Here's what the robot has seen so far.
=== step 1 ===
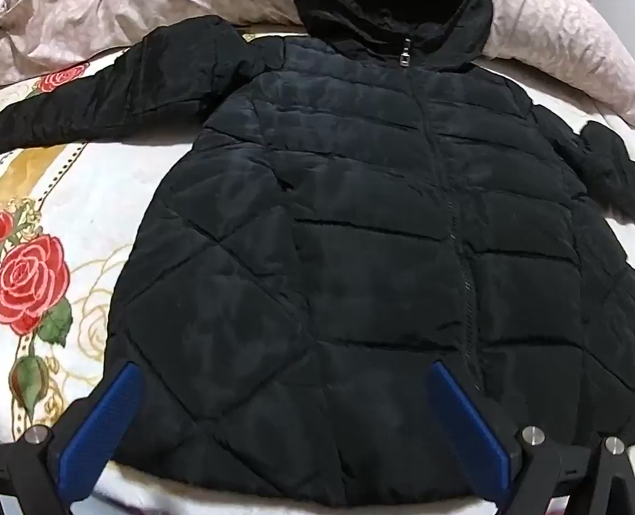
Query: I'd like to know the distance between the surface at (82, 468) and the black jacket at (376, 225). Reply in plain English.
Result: Going straight from the surface at (82, 468) to the black jacket at (376, 225) covers 9.3 inches.
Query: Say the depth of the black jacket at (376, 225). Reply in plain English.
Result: Judging by eye, the black jacket at (376, 225) is 10.0 inches from the camera.
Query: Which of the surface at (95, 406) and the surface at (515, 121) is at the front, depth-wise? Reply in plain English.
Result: For the surface at (95, 406) versus the surface at (515, 121), closer to the camera is the surface at (95, 406).
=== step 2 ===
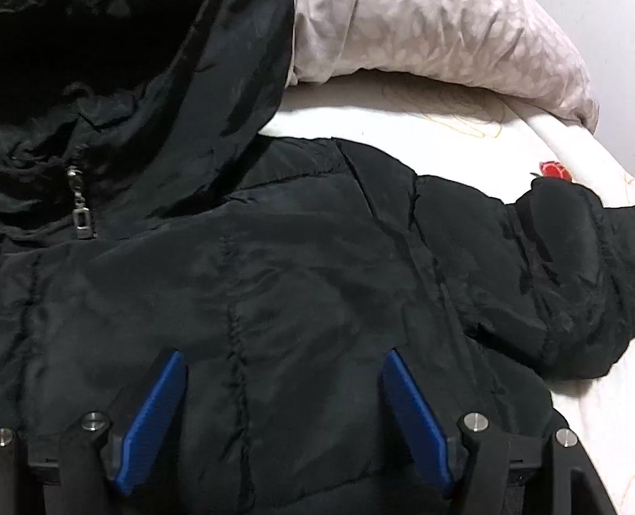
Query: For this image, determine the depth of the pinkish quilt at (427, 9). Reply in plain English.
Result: The distance between the lens and the pinkish quilt at (427, 9) is 11.0 inches.
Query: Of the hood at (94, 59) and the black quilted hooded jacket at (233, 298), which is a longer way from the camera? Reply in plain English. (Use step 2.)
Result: In terms of distance to the camera, between the hood at (94, 59) and the black quilted hooded jacket at (233, 298) the larger belongs to the hood.
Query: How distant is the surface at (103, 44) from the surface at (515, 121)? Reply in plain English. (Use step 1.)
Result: The surface at (515, 121) and the surface at (103, 44) sit about 26.4 inches from each other.
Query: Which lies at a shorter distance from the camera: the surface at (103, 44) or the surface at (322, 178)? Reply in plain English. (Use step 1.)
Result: Comparing the surface at (103, 44) and the surface at (322, 178), the smaller distance from the camera belongs to the surface at (322, 178).
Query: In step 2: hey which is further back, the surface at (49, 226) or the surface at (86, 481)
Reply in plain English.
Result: Of the surface at (49, 226) and the surface at (86, 481), the one farther from the camera is the surface at (49, 226).
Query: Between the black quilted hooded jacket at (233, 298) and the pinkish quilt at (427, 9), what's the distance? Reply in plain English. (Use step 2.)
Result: From the black quilted hooded jacket at (233, 298) to the pinkish quilt at (427, 9) it is 13.7 inches.
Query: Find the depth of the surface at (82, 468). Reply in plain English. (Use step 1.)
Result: The z-distance from the camera to the surface at (82, 468) is 2.2 inches.
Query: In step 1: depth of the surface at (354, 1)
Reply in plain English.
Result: The distance from the camera to the surface at (354, 1) is 15.3 inches.
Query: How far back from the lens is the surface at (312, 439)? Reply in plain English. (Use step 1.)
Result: From where the picture was taken, the surface at (312, 439) is about 6.8 inches away.
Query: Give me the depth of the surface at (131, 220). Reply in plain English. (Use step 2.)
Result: The camera is separated from the surface at (131, 220) by 6.9 inches.
